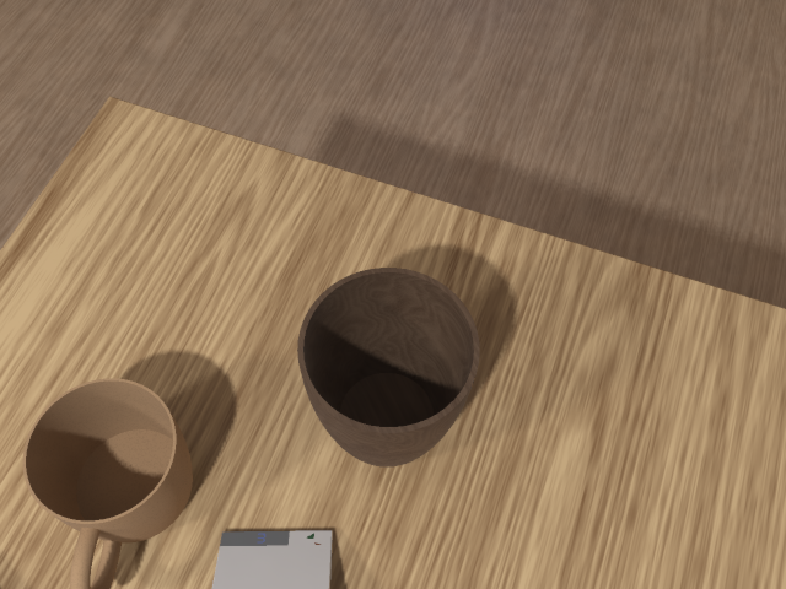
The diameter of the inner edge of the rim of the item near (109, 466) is 3.0 inches.
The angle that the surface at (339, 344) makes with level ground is 82 degrees.
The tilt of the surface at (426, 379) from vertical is 14 degrees.
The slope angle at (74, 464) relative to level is 81 degrees.
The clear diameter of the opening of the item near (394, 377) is 3.4 inches.
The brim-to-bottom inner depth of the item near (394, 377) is 4.1 inches.
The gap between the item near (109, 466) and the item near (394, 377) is 2.9 inches.
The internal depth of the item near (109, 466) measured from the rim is 2.7 inches.
